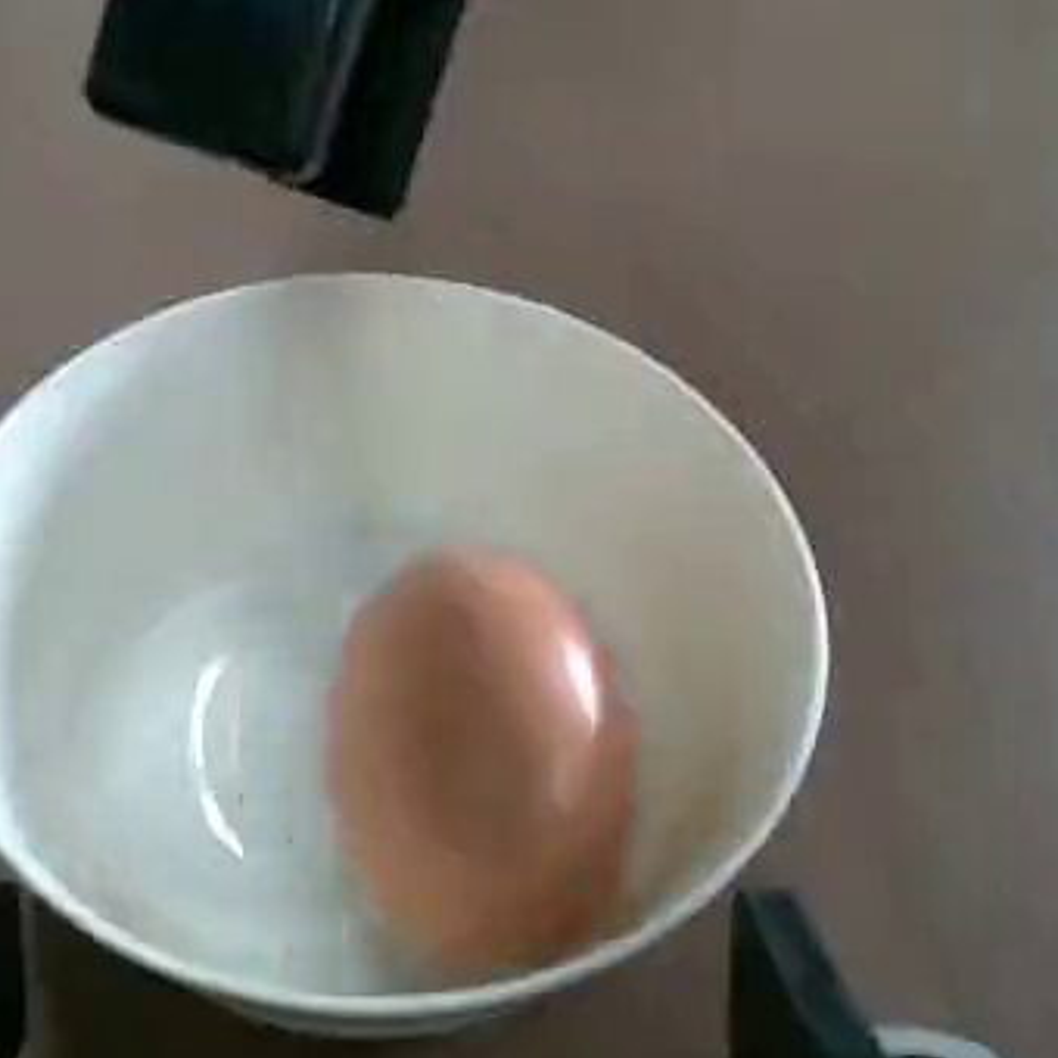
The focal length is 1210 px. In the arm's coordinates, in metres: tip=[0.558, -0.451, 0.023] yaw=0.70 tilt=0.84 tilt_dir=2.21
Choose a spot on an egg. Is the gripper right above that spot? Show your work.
Egg: pixel (477, 760)
Where the gripper would land: (382, 927)
Error right in the picture ≈ 0.012 m
Error up in the picture ≈ 0.019 m
Picture right, in the arm's axes = (cos(yaw), sin(yaw)) = (cos(0.70), sin(0.70)) = (0.765, 0.644)
Picture up, in the arm's axes = (-sin(yaw), cos(yaw)) = (-0.644, 0.765)
Move = error right * picture right + error up * picture up = 0.012 * (0.765, 0.644) + 0.019 * (-0.644, 0.765) = (-0.003, 0.022) m
Target = tip + move = (0.558, -0.451) + (-0.003, 0.022) = (0.555, -0.429) m
Distance to move = sqrt((-0.003)^2 + 0.022^2) = 0.022 m
Lined up (within 0.02 m)? 0.022 >= 0.02, so no
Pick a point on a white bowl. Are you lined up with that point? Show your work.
White bowl: pixel (116, 651)
Where the gripper would land: (382, 927)
Error right in the picture ≈ -0.041 m
Error up in the picture ≈ 0.036 m
Picture right, in the arm's axes = (cos(yaw), sin(yaw)) = (cos(0.70), sin(0.70)) = (0.765, 0.644)
Picture up, in the arm's axes = (-sin(yaw), cos(yaw)) = (-0.644, 0.765)
Move = error right * picture right + error up * picture up = -0.041 * (0.765, 0.644) + 0.036 * (-0.644, 0.765) = (-0.055, 0.001) m
Target = tip + move = (0.558, -0.451) + (-0.055, 0.001) = (0.503, -0.450) m
Distance to move = sqrt((-0.055)^2 + 0.001^2) = 0.055 m
Lined up (within 0.02 m)? 0.055 >= 0.02, so no
